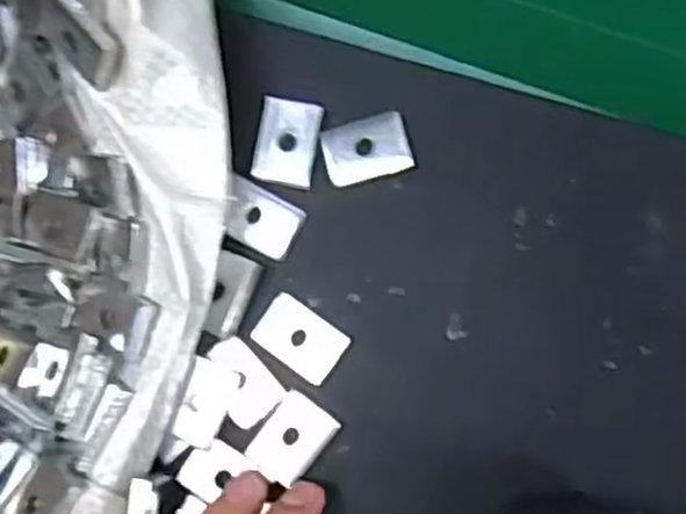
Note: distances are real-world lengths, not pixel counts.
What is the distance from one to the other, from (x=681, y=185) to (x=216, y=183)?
0.495 feet

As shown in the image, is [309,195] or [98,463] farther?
[309,195]

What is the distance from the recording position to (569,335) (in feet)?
0.935

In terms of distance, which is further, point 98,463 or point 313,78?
point 313,78

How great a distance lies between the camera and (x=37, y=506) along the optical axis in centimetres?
27.0

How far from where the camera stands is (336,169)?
29.8 cm

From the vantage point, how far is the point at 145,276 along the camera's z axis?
0.285m

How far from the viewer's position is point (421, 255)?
0.296 metres

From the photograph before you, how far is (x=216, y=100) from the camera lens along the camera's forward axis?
0.924 feet

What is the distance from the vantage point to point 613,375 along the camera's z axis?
0.280 m

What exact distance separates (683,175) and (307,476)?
158 mm

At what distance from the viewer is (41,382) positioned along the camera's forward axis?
11.01 inches

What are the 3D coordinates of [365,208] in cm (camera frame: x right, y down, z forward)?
(0.8, -1.6, 29.9)

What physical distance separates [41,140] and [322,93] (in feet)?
0.314

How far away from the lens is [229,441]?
29.2 cm

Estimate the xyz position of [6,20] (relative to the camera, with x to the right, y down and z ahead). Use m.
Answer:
(-0.112, -0.079, 0.307)

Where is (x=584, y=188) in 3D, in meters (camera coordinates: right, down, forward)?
(0.080, -0.022, 0.285)

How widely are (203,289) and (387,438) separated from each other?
78 millimetres

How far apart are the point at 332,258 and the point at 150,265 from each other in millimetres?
60
